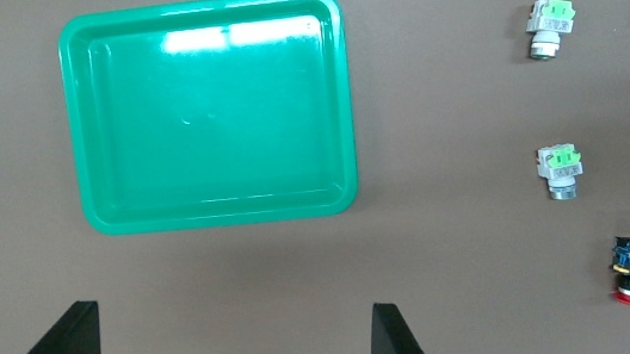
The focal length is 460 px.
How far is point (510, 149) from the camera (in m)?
0.558
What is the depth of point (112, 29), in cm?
54.9
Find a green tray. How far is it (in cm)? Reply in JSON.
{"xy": [209, 110], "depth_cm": 56.7}
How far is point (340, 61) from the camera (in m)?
0.529
